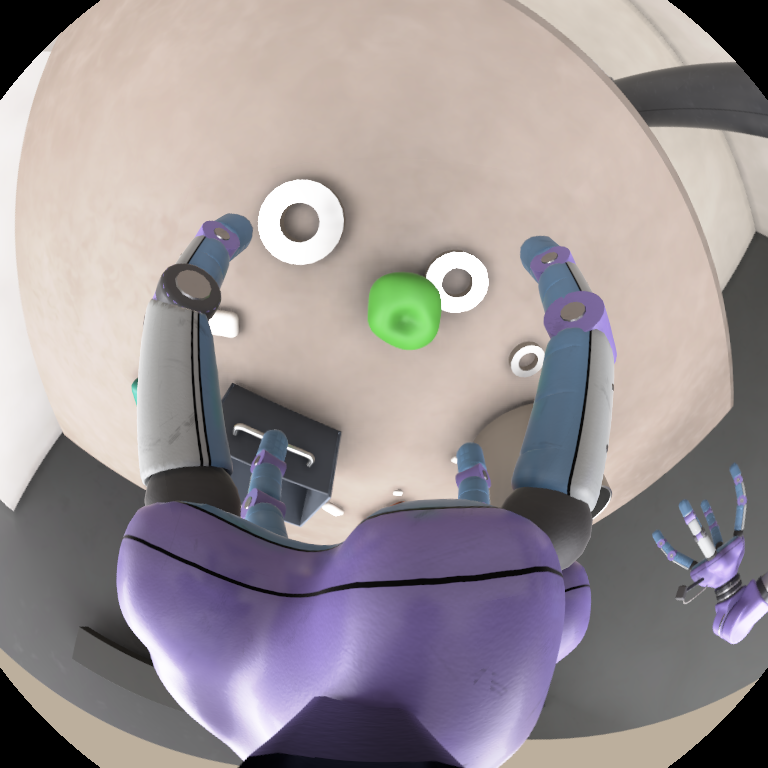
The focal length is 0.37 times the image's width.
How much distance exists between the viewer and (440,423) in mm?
324

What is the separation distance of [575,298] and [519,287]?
0.17 m

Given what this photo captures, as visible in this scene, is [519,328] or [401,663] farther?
[519,328]

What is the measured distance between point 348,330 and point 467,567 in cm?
24.2

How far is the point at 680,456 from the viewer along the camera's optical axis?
1.335 ft

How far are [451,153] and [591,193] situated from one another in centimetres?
12.6

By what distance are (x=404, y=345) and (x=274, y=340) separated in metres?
0.13

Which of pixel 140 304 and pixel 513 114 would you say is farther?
pixel 140 304

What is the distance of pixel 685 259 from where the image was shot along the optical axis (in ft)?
0.56

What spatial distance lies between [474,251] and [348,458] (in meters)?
0.29

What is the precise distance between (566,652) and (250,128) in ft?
1.05

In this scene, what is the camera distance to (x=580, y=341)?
6.5cm

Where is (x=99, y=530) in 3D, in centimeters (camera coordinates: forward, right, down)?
(52.4, -94.4, 48.6)

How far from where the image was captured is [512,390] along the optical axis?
0.29 meters

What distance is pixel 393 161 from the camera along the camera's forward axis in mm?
164

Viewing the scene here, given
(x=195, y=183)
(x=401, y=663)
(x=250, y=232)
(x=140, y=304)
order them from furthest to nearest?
(x=140, y=304)
(x=195, y=183)
(x=250, y=232)
(x=401, y=663)

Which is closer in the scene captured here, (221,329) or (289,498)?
(221,329)

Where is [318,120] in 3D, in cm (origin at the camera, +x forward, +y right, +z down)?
(14.2, -4.7, -19.0)

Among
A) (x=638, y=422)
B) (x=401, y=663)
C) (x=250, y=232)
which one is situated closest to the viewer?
(x=401, y=663)

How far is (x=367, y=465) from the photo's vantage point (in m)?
0.38

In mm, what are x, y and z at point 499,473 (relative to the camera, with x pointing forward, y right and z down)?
(264, 116, 90)

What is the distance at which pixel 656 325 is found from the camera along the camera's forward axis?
0.745 feet

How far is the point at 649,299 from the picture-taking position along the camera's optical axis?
210 millimetres
